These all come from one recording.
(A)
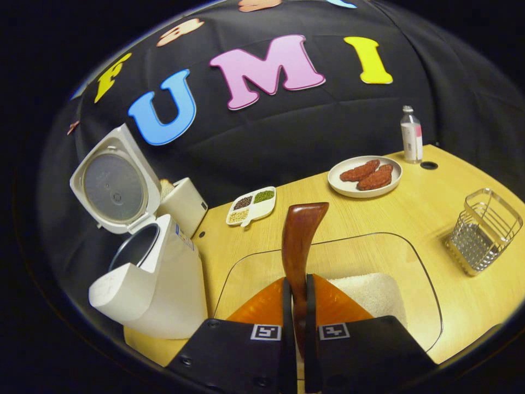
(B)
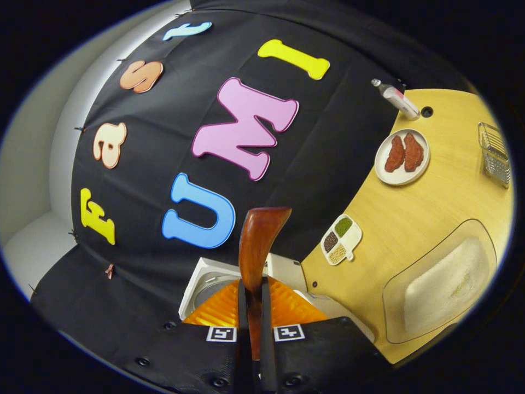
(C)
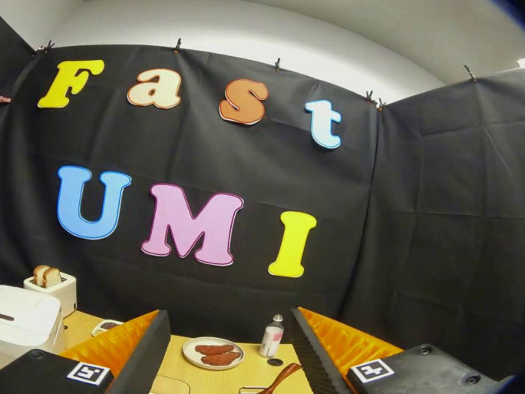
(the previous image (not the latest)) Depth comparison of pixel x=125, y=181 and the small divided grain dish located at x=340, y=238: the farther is pixel x=125, y=181.
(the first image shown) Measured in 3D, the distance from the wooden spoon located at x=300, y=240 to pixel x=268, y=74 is 25 inches.
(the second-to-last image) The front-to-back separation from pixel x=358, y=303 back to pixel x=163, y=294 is 16 inches.
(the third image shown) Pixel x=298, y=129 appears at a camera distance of 45 inches.
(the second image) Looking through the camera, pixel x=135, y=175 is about 25 inches away.
